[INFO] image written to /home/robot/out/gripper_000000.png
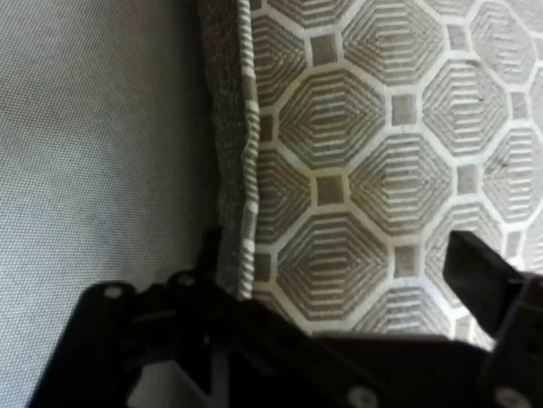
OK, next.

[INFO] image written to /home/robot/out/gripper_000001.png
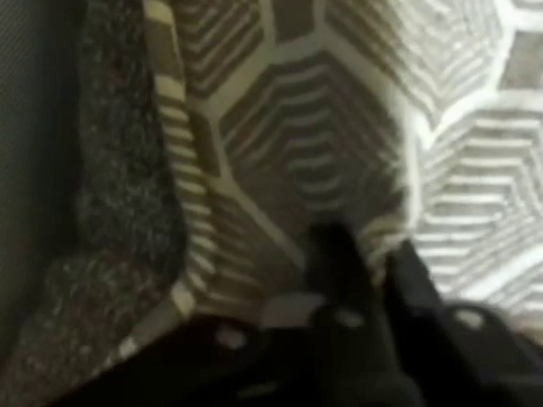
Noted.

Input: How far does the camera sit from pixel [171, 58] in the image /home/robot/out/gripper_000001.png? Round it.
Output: 7 in.
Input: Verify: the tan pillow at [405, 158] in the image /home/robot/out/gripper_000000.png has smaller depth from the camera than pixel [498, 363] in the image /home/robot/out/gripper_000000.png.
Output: No.
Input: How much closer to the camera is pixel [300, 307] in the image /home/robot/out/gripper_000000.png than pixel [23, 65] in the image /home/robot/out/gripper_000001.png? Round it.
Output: 3 in.
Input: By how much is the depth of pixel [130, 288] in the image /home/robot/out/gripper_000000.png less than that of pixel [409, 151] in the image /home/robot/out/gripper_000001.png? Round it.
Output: 2 in.
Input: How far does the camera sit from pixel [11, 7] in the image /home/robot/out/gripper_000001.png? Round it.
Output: 10 in.
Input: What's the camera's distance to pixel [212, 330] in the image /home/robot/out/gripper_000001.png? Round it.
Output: 5 in.
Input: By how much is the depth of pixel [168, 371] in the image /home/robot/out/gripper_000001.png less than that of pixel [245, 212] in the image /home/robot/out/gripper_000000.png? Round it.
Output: 2 in.
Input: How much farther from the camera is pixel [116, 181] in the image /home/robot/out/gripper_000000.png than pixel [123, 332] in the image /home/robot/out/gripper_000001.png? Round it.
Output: 2 in.
